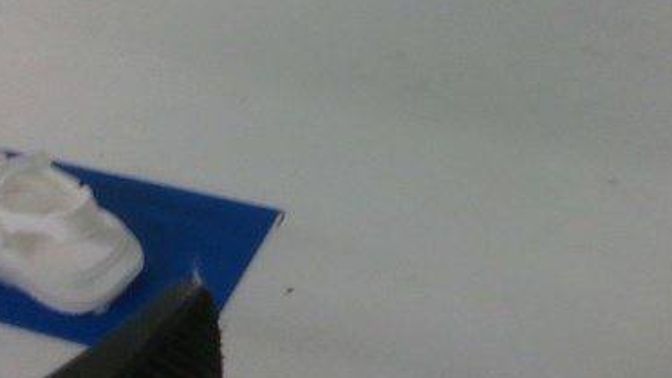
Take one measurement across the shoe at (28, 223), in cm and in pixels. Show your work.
True size ≈ 5.6 cm
Endpoints: (6, 283), (52, 163)
Apparent size = √((52 - 6)² + (283 - 163)²) = 129 px
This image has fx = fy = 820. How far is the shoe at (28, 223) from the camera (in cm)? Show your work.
Distance = focal length · true size / apparent size = 820 · 5.6 / 129 = 35.6 cm
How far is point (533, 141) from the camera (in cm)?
47.3
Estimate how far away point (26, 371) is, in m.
0.347
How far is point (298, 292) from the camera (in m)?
0.382
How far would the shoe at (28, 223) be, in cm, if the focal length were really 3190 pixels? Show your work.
Distance = focal length · true size / apparent size = 3190 · 5.6 / 129 = 138.5 cm
